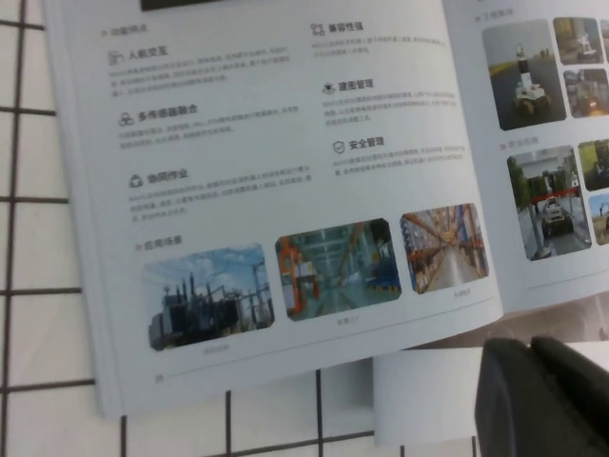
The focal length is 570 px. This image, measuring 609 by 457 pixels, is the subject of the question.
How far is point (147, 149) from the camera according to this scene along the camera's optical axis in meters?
0.309

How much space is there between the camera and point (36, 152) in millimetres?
302

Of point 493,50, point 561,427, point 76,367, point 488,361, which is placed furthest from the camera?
point 493,50

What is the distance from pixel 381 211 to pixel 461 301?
0.068 metres

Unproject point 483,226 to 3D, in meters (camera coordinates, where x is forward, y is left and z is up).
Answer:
(0.341, -0.108, 0.006)

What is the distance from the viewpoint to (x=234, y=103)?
0.326 m

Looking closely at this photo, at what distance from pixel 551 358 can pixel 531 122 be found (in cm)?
28.8

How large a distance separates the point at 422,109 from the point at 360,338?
14.3cm

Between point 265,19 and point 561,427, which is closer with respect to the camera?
point 561,427

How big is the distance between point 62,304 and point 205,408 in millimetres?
93

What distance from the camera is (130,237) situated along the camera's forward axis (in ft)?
0.985

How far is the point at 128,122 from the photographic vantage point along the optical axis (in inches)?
12.25

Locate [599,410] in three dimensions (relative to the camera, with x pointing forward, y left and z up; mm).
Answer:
(85, -44, -26)

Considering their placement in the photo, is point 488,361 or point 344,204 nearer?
point 488,361

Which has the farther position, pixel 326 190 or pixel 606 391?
pixel 326 190

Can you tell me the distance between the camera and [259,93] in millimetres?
330

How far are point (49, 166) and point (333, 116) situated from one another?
15.6 cm

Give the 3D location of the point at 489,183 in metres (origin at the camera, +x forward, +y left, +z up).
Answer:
(0.346, -0.113, 0.032)

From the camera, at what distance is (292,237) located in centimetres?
30.4

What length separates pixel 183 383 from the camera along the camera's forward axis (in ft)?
0.993

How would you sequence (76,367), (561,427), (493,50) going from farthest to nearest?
(493,50) → (76,367) → (561,427)

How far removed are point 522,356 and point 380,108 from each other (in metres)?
0.254

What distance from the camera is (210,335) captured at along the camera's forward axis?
0.296m
